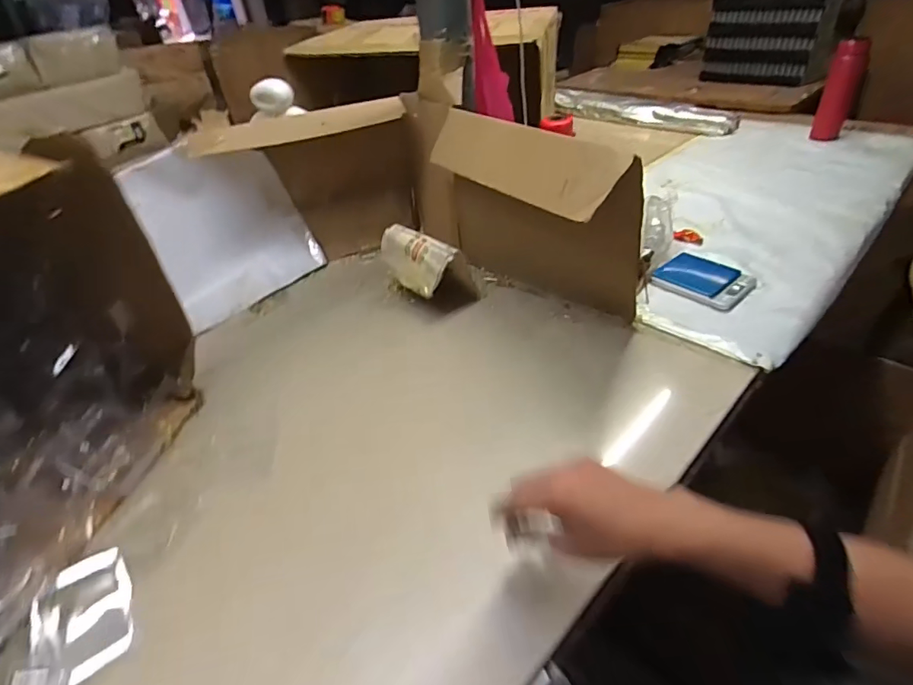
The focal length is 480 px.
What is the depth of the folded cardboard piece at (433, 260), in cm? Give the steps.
Edge pixels: (380, 246), (481, 291)
Physical size ≈ 18.4 cm
Size in pixels = sqrt((481 - 380)^2 + (291 - 246)^2) = 111 px
Distance = focal length * physical size / size in pixels = 480 * 18.4 / 111 = 79.6 cm
